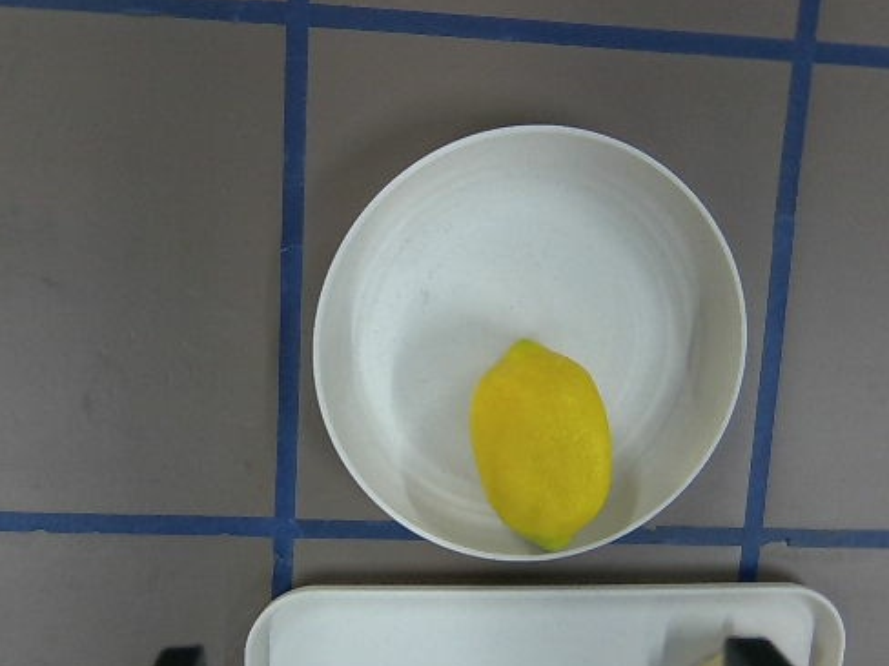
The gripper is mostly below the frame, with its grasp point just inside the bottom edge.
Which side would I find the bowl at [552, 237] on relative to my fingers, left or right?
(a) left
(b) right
b

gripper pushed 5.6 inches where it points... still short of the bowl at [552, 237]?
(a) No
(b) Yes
b

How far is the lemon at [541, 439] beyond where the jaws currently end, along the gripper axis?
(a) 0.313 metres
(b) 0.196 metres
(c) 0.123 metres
b

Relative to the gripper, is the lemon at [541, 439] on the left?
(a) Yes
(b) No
b

